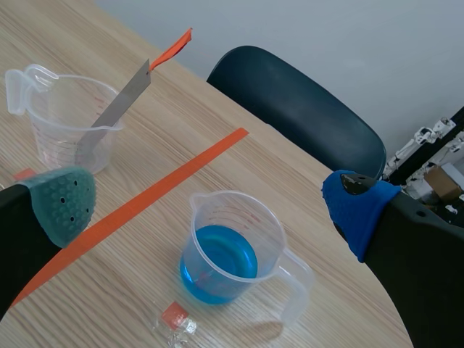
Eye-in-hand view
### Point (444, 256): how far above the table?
0.249 m

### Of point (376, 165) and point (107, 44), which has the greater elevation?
Point (376, 165)

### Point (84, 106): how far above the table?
0.055 m

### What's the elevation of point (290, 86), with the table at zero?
0.045 m

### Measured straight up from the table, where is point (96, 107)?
0.055 m

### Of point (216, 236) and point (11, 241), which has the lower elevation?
Point (216, 236)

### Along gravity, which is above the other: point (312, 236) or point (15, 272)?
Point (15, 272)

